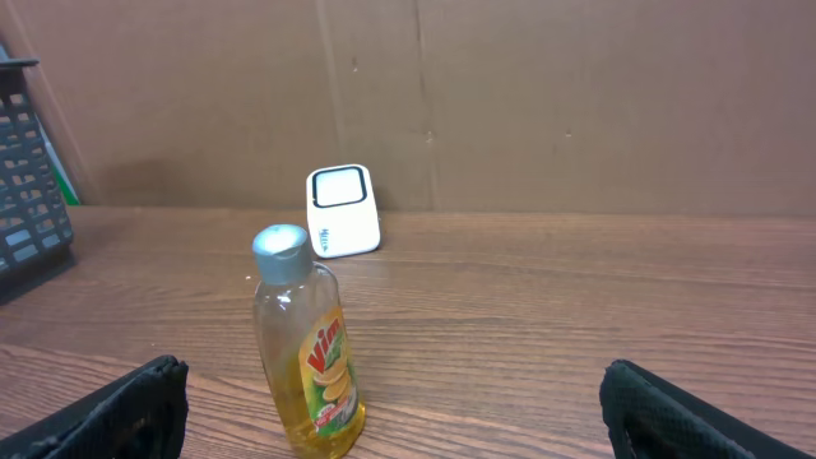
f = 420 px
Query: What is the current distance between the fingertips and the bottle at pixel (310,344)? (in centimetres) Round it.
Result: 16 cm
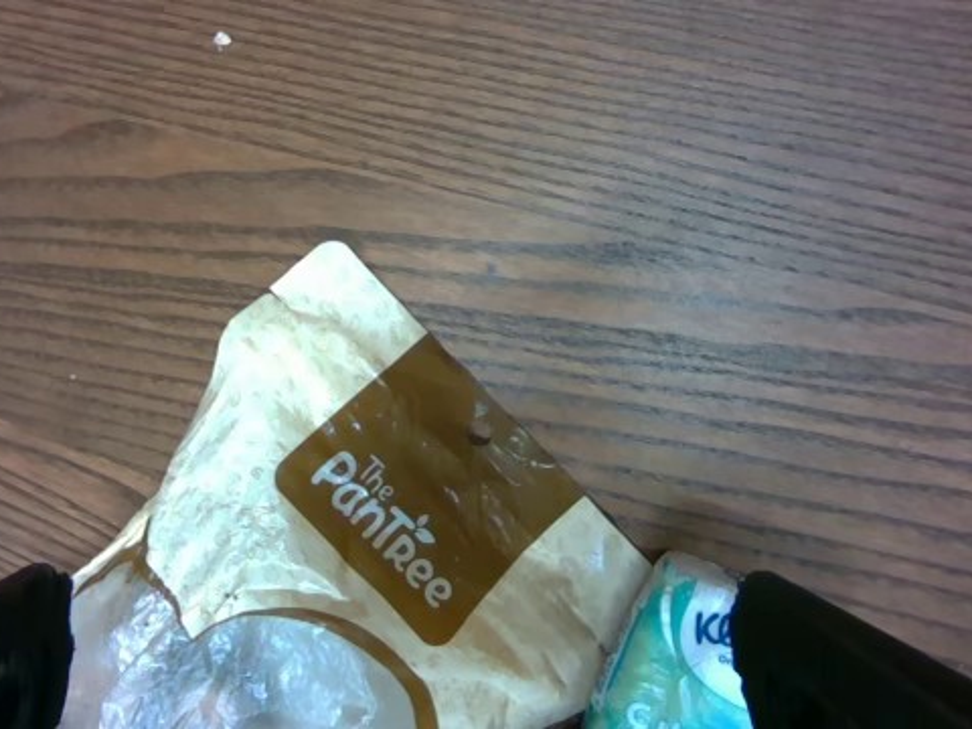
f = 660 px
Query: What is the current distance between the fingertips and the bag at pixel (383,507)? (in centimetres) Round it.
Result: 10 cm
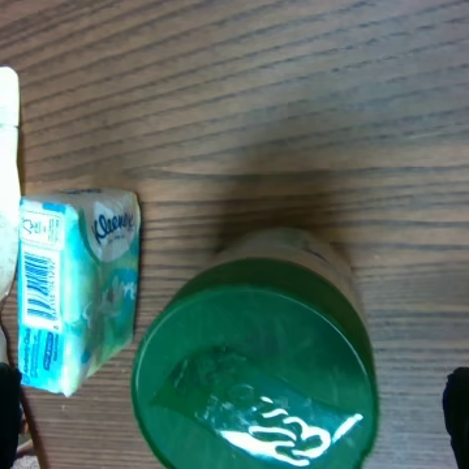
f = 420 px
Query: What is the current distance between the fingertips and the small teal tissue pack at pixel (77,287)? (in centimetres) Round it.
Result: 8 cm
